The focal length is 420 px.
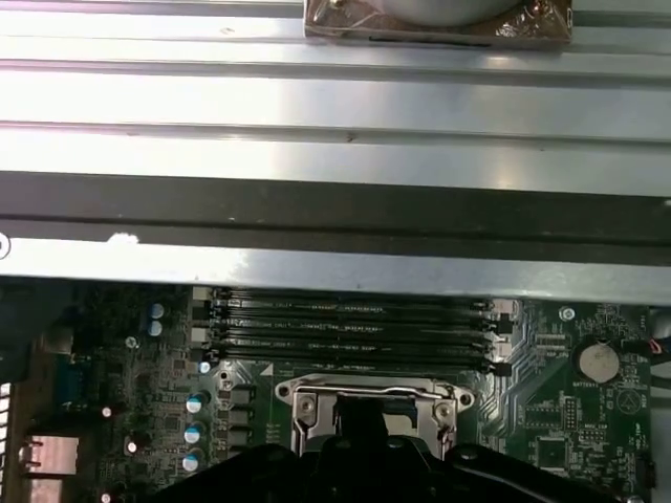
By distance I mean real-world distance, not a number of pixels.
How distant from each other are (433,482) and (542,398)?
14.8cm

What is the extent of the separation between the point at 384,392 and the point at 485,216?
16.1cm

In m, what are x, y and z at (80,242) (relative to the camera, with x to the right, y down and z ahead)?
(-0.045, -0.002, 0.073)

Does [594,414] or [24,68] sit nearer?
[594,414]

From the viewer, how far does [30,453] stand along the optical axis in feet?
0.61

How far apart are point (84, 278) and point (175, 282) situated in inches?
0.66

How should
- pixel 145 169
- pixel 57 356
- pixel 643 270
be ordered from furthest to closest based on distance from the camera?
pixel 145 169, pixel 57 356, pixel 643 270

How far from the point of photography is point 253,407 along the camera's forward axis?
0.22 m

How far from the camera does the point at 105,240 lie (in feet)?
0.24

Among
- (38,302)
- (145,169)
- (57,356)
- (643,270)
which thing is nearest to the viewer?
(643,270)

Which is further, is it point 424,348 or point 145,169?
point 145,169

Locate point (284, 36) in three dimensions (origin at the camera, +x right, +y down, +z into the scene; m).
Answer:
(-0.030, -0.135, 0.254)

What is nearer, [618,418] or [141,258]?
[141,258]

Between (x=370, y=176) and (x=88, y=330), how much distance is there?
0.575 feet

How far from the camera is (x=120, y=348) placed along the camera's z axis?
0.22 metres

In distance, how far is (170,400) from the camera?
0.711 ft

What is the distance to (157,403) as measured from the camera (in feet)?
0.71

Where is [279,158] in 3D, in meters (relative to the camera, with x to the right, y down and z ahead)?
(-0.032, -0.059, 0.252)

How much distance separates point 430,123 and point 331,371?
6.16 inches

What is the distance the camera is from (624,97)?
0.25 m

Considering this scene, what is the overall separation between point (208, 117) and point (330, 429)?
0.19 metres

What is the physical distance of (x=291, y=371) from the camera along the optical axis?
21.7 cm

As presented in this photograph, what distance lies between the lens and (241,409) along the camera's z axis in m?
0.21
